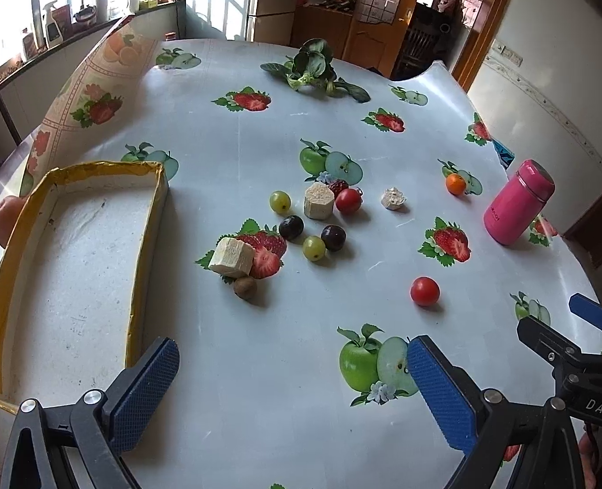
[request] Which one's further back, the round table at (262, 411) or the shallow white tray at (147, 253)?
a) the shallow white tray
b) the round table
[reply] a
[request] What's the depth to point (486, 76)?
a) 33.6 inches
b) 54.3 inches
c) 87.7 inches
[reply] b
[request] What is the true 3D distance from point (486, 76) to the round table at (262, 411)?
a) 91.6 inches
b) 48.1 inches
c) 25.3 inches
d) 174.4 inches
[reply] a
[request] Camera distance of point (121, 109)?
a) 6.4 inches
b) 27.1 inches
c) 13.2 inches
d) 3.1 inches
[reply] c
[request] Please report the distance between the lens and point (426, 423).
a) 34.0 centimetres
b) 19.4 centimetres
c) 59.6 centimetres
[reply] b
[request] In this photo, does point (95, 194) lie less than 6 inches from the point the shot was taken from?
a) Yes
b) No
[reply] b
